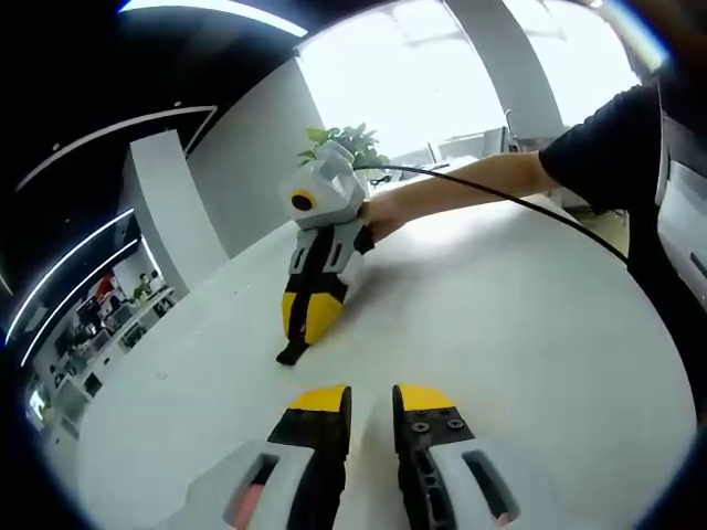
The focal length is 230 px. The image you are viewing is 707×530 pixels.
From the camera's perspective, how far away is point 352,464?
96mm

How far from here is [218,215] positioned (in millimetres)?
2733

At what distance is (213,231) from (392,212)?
3073 millimetres

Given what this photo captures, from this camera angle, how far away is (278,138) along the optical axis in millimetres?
2185

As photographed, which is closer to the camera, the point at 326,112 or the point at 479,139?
the point at 479,139

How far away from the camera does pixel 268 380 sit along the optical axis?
0.590ft

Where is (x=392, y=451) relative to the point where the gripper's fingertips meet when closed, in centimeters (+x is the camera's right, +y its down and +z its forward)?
(1.8, 4.0, -2.7)

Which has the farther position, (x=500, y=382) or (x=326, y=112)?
(x=326, y=112)

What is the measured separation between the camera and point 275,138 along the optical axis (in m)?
2.19

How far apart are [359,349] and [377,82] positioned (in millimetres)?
2523

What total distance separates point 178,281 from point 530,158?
3.15 m

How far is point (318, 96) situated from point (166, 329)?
99.96 inches

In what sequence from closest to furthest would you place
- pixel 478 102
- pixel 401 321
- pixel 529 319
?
pixel 529 319 < pixel 401 321 < pixel 478 102

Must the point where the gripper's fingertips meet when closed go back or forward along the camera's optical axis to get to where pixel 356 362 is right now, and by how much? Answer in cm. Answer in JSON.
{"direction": "forward", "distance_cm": 4.3}

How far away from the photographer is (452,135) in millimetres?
1844

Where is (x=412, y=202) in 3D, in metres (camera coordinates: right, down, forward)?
(0.062, -0.095, 0.282)

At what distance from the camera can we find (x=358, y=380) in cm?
15.1

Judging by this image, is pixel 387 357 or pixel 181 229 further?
pixel 181 229

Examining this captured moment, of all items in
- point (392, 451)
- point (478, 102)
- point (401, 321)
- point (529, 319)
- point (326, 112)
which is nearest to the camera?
point (392, 451)

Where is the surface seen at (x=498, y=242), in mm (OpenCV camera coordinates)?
(156, -41, 237)

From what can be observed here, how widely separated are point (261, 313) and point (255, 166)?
2.75 meters

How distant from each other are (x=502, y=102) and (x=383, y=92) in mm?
1148

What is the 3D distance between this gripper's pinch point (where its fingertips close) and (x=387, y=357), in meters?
0.04

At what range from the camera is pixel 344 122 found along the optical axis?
80.20 inches

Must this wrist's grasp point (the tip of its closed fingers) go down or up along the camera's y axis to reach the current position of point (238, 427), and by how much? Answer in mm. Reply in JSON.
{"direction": "down", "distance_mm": 68}

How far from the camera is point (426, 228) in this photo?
1.173ft

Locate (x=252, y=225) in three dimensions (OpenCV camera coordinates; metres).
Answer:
(-1.454, -0.678, 2.765)
